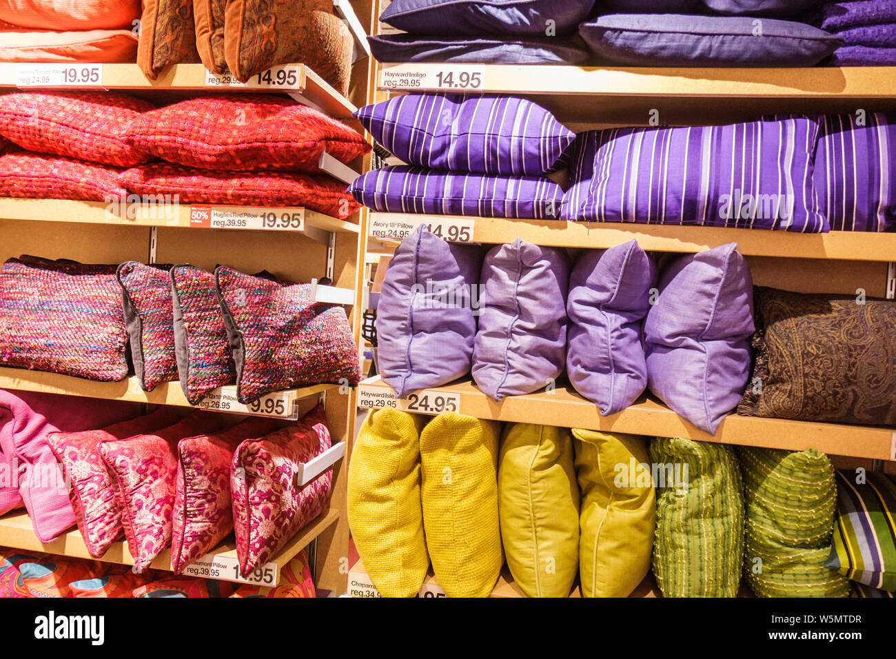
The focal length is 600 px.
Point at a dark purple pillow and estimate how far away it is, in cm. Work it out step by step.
Position in the image: (706, 41)
Edge pixels: (579, 33), (842, 44)
Span in pixels = √((842 − 579)² + (44 − 33)²) = 263 px
Real span ≈ 48.0 cm
Distance = focal length × real span ÷ span in pixels = 600 × 48.0 ÷ 263 = 109.5 cm
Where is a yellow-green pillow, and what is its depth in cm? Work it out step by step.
Position in the image: (389, 501)
Edge pixels: (384, 410), (394, 596)
Span in pixels = √((394 − 384)² + (596 − 410)²) = 186 px
Real span ≈ 37.0 cm
Distance = focal length × real span ÷ span in pixels = 600 × 37.0 ÷ 186 = 119.4 cm
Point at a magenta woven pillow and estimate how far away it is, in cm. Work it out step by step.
Position in the image: (244, 134)
Edge pixels: (127, 128), (364, 139)
Span in pixels = √((364 − 127)² + (139 − 128)²) = 237 px
Real span ≈ 49.4 cm
Distance = focal length × real span ÷ span in pixels = 600 × 49.4 ÷ 237 = 125.1 cm
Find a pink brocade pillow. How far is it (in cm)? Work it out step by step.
Position in the image: (277, 488)
Edge pixels: (241, 572), (318, 405)
Span in pixels = √((318 − 241)² + (572 − 405)²) = 184 px
Real span ≈ 39.0 cm
Distance = focal length × real span ÷ span in pixels = 600 × 39.0 ÷ 184 = 127.2 cm
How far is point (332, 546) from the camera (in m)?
1.615
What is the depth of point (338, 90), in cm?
141.3
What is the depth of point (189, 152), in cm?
125.0
